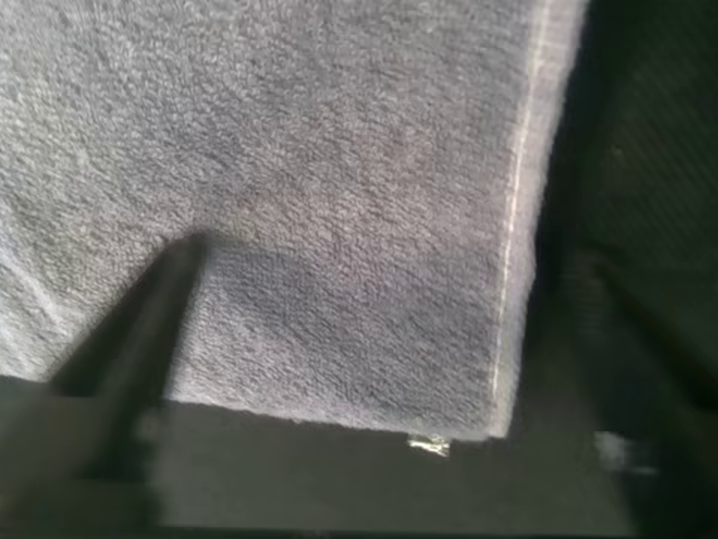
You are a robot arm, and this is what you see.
> Quick one: depth of the surface at 361,48? In inches, please.
3.8 inches
> The surface at 582,410 to the surface at 361,48, how far? In inches, please.
4.8 inches
> From the camera's point of view, is the surface at 0,120 or the surface at 582,410 farther away?
the surface at 582,410
> Calculate the distance from the surface at 561,364 to the surface at 661,223. In inches, please.
1.9 inches
> is the surface at 249,219 further away than 2.2 inches from cam
True or false?
true
> If I'm looking through this camera, how far away is the surface at 661,223? In inches, please.
4.5 inches
> Compare the surface at 561,364 with the surface at 362,505: which one is closer to the camera?
the surface at 561,364
> Estimate how far the surface at 249,219 lies from the surface at 362,505 in the physical scene. In inches, please.
5.6 inches
